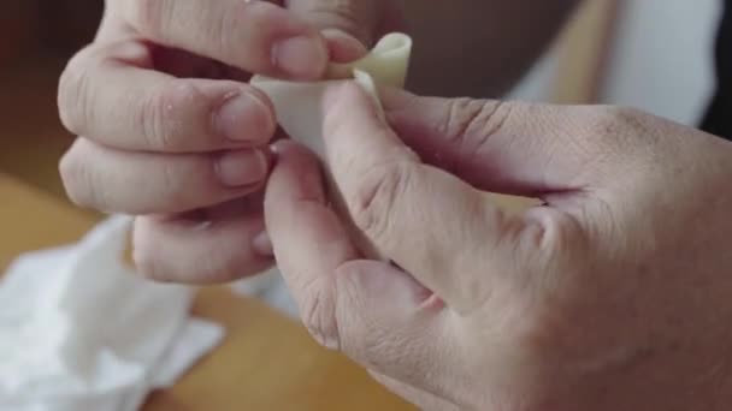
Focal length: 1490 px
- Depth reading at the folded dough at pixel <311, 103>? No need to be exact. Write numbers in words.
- Thirty-five centimetres
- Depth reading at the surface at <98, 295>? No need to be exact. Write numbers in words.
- Forty-nine centimetres
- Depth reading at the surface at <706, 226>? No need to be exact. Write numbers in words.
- Thirty-one centimetres
